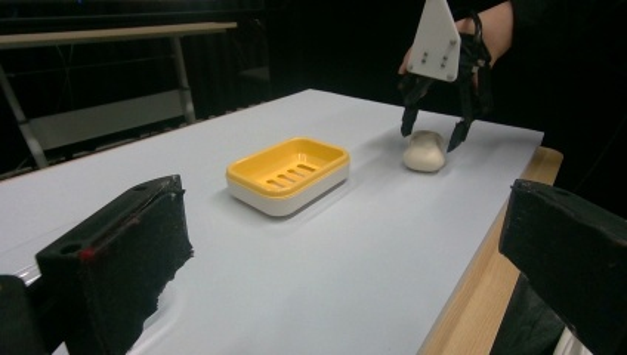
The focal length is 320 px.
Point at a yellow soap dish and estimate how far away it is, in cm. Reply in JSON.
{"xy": [281, 176], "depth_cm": 38.6}
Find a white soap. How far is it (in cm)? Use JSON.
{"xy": [425, 156], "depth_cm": 39.7}
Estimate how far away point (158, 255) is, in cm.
7.8
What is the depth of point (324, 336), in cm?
20.9
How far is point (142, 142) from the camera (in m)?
0.510
